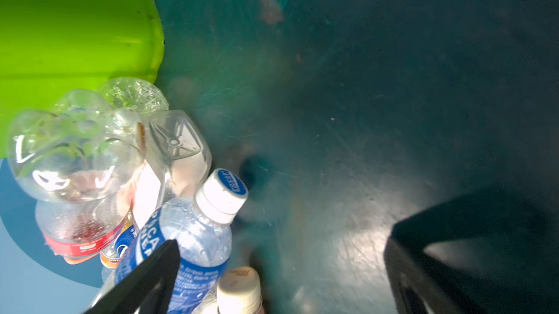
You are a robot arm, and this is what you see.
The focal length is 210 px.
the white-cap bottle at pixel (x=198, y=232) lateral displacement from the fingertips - Left 4.8 centimeters
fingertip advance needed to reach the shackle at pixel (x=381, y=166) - Not in this picture
